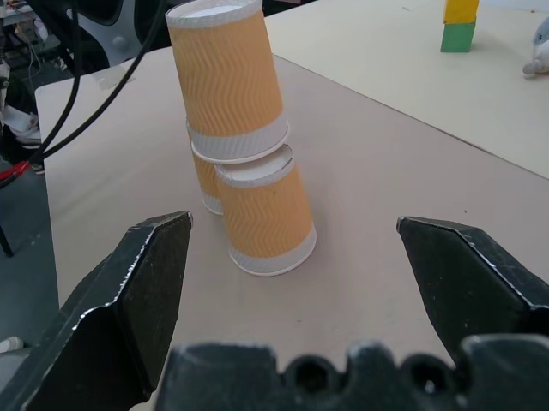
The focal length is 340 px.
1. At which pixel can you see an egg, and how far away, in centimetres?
There isn't an egg in this view.
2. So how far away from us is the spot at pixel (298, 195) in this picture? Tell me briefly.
22.6 cm.
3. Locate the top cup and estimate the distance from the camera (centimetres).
(227, 81), 18.1 cm
